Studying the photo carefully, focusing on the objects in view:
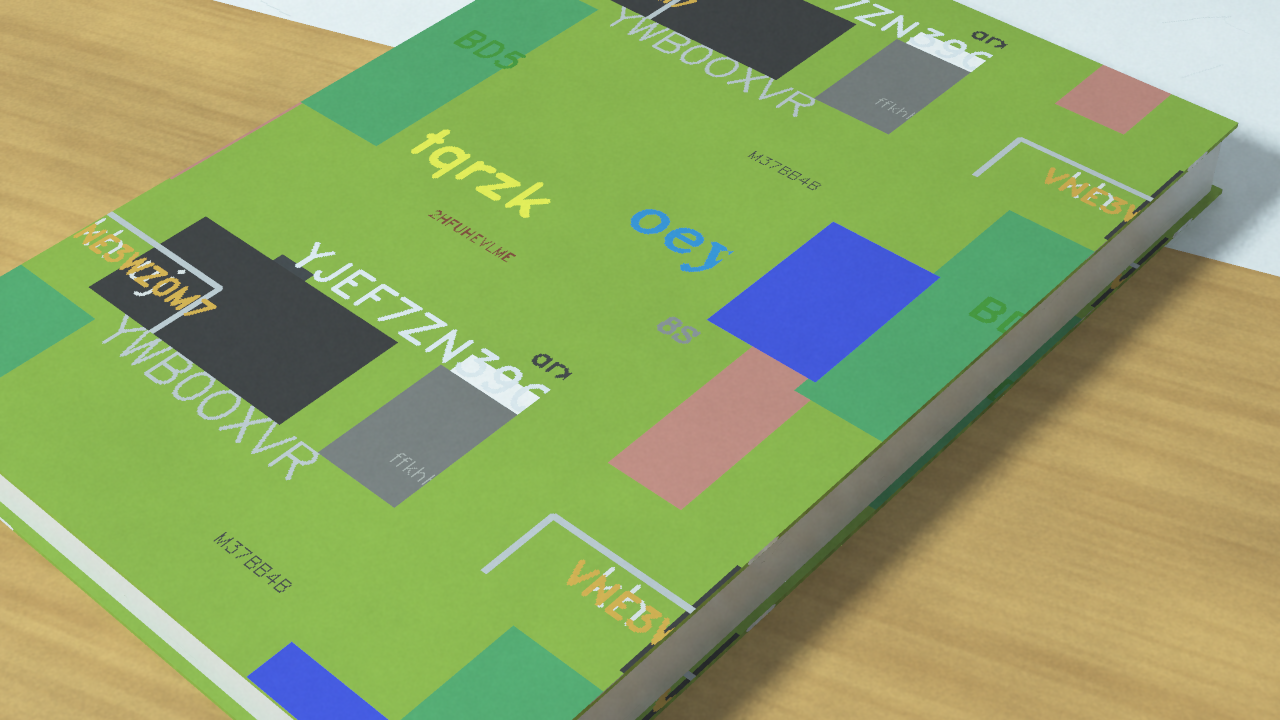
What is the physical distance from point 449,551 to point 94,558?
5.7 centimetres

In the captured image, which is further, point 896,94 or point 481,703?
point 896,94

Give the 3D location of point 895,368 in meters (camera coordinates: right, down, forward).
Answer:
(0.041, 0.001, 0.306)

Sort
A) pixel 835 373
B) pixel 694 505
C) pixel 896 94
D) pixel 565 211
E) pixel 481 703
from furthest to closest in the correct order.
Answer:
pixel 896 94 > pixel 565 211 > pixel 835 373 > pixel 694 505 > pixel 481 703

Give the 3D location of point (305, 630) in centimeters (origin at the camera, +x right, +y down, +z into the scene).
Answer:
(-4.7, 3.8, 26.9)

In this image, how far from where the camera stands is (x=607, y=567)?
0.907ft

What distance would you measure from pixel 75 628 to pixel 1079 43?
23.7cm

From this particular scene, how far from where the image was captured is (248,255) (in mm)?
330

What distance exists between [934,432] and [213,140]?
0.532ft

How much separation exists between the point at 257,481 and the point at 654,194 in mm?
92

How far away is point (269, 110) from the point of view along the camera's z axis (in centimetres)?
39.0

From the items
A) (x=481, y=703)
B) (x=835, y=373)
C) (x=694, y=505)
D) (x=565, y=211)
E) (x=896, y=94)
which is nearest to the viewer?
(x=481, y=703)

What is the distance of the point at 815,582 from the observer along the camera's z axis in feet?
0.968

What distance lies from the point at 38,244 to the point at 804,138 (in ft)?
0.480

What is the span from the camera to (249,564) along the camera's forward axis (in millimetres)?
278

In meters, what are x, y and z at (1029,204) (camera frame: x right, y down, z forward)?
(0.069, -0.028, 0.336)

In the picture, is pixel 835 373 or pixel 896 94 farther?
pixel 896 94

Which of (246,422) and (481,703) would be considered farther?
(246,422)

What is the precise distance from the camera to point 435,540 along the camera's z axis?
28.1cm

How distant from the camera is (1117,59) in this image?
1.303 ft

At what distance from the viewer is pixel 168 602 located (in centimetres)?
27.3

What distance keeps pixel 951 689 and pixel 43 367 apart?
0.154 metres

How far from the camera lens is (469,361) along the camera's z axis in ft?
1.014
